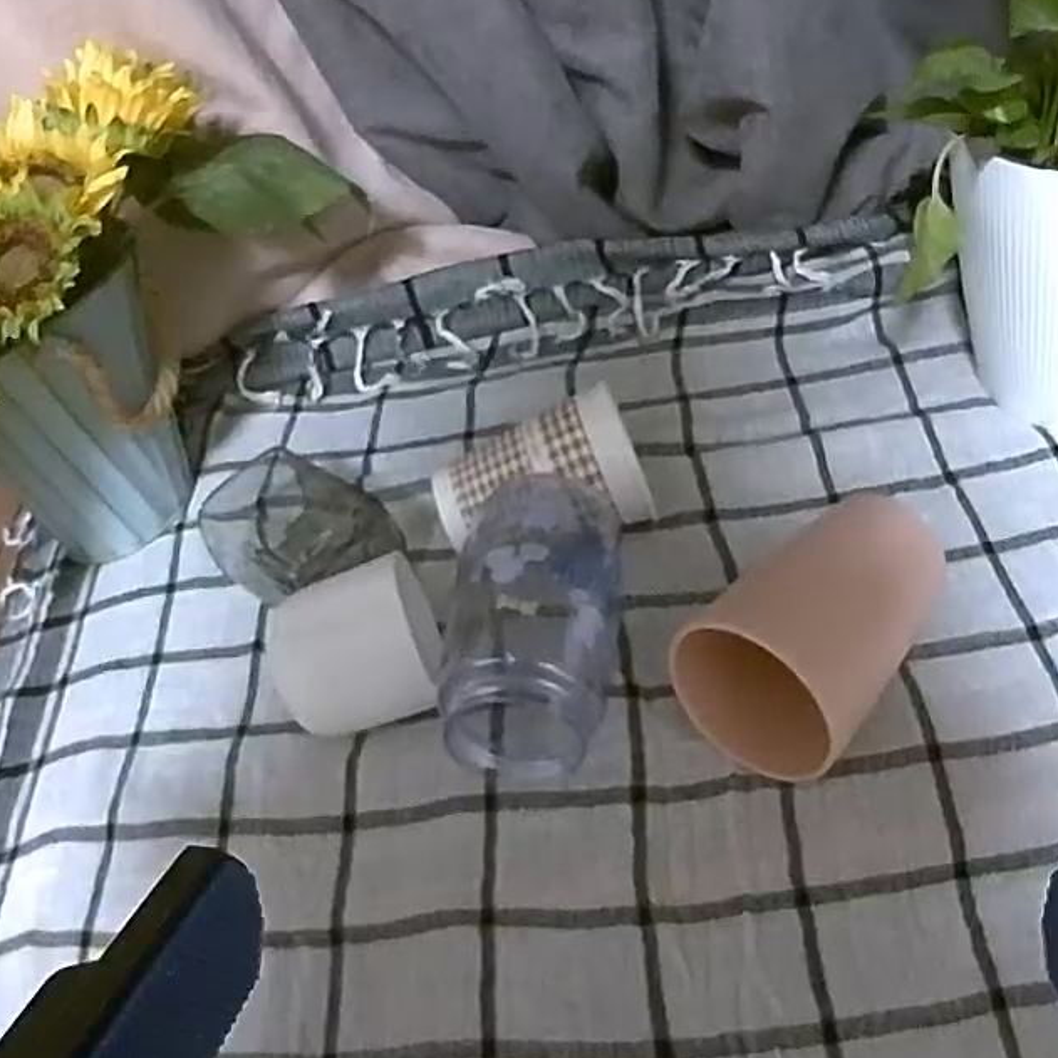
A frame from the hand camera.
> If someone pokes the left side of the tan cup seen at (x=803, y=634) from the camera's perspective, does it slide closer or farther with respect to the white cup seen at (x=354, y=656)? Format: JSON
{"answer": "farther"}
> From the viewpoint of someone facing the lens, which side is the tan cup seen at (x=803, y=634) on when compared to the checked paper cup seen at (x=544, y=456), left or right? Format: JSON
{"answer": "left"}
> Looking from the camera, should the label 'the white cup seen at (x=354, y=656) is on the left of the checked paper cup seen at (x=544, y=456)' be rejected? Format: JSON
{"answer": "no"}
